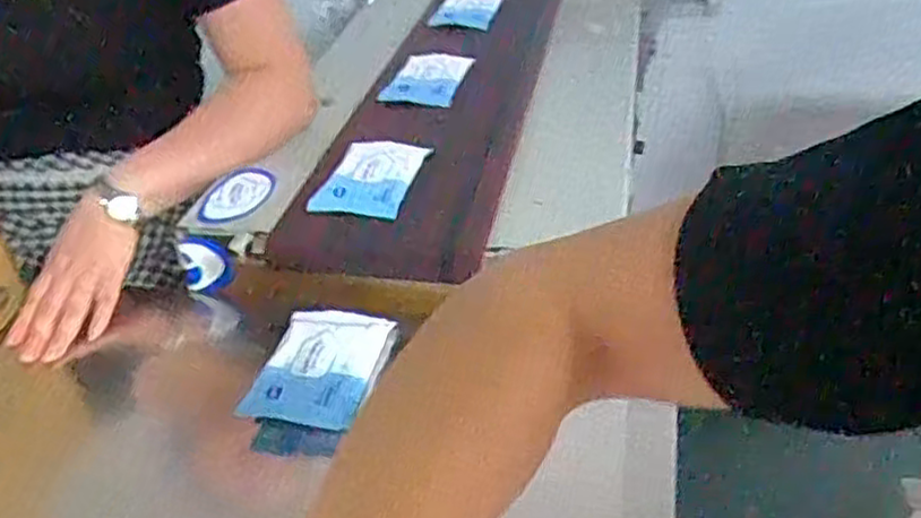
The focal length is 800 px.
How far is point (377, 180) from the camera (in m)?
0.82
